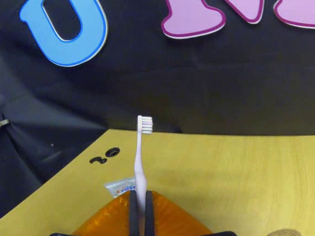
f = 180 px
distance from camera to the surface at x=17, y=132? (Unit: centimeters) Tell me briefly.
The depth of the surface at x=17, y=132 is 67.1 cm.

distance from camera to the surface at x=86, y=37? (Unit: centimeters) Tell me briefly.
The depth of the surface at x=86, y=37 is 36.0 cm.

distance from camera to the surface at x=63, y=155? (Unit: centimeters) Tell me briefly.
The depth of the surface at x=63, y=155 is 72.7 cm.

